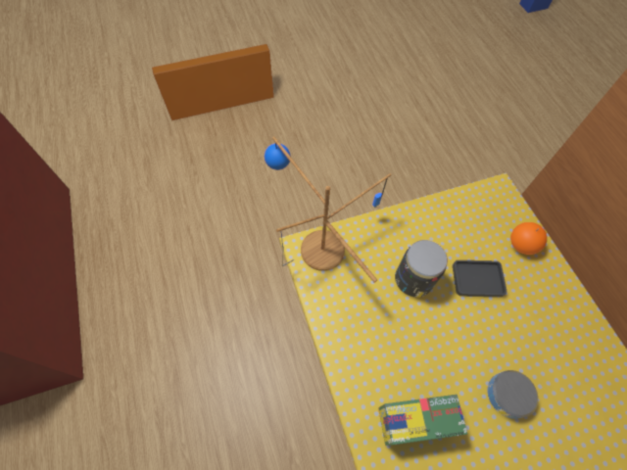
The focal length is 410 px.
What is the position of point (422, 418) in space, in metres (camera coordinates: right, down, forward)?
(0.190, 0.320, 0.715)

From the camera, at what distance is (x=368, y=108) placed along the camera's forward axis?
2.07 metres

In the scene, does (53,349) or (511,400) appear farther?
(53,349)

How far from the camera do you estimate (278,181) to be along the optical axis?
1846 millimetres

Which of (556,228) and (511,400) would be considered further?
(556,228)

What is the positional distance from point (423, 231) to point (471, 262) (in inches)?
5.07

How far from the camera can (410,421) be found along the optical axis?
0.71 metres

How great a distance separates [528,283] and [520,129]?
4.514 ft

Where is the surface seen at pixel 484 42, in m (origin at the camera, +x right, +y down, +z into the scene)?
(0.968, -1.090, 2.321)

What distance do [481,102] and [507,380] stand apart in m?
1.70

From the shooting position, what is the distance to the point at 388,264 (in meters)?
0.93

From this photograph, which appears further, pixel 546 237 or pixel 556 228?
pixel 556 228

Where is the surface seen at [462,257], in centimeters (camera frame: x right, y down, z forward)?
(34.5, 5.1, 94.7)

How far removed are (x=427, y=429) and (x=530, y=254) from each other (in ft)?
1.53

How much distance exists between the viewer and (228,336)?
1.52 m

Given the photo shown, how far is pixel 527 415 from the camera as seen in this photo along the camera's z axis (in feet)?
2.50

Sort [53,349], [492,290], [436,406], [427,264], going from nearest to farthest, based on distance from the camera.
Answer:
[436,406]
[427,264]
[492,290]
[53,349]

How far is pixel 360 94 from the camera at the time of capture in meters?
2.11

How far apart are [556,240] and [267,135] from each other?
1.31 m

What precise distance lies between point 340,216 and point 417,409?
1116mm

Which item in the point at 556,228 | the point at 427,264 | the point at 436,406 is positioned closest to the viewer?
the point at 436,406

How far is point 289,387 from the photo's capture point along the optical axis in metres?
1.44

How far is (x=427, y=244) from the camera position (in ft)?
2.71
